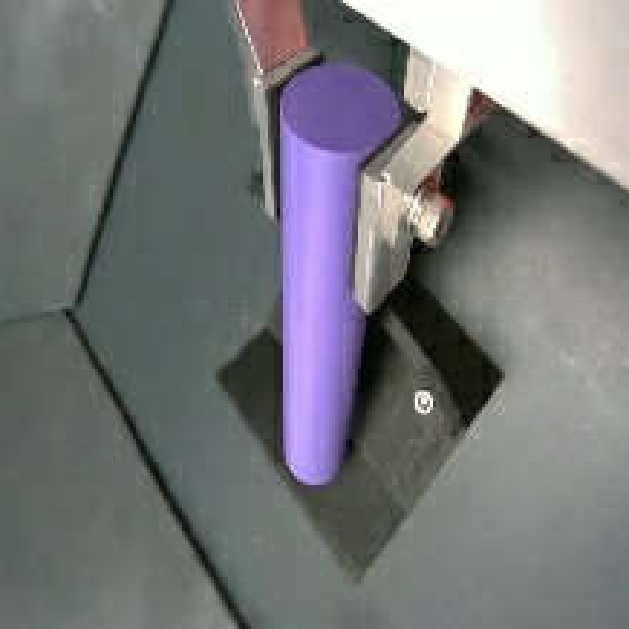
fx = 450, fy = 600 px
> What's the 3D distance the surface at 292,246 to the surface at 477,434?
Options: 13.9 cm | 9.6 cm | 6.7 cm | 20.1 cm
13.9 cm
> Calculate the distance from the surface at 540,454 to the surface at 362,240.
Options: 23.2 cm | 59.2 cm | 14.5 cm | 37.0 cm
14.5 cm
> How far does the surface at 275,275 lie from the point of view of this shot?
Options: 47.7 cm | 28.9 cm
28.9 cm
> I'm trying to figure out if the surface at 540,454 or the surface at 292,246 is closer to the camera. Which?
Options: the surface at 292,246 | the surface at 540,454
the surface at 292,246
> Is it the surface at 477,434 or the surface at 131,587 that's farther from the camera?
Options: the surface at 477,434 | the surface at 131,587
the surface at 131,587
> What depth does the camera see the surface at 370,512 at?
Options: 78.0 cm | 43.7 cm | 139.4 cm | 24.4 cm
24.4 cm
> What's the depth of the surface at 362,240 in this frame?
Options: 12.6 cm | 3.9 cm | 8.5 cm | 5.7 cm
12.6 cm
